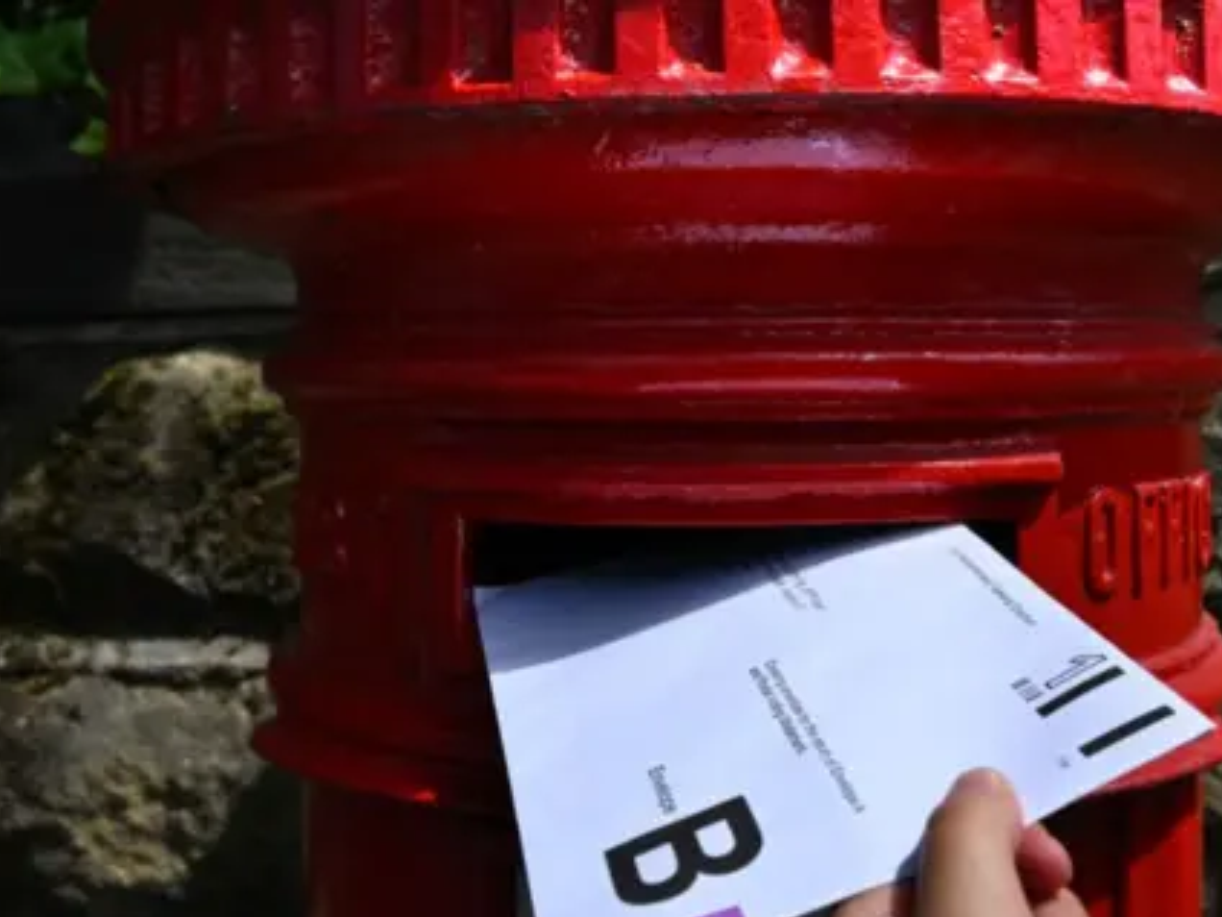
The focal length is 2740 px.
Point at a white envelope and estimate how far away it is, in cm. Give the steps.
Position in the image: (779, 733)
Edge pixels: (514, 797), (1119, 653)
Apparent span = sqrt((1119 - 514)**2 + (797 - 653)**2) = 622 px
Real span ~ 19.5 cm
Distance = focal length * real span / apparent span = 2740 * 19.5 / 622 = 85.9 cm
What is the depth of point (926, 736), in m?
0.851
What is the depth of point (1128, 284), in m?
0.946
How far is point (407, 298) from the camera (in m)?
0.923
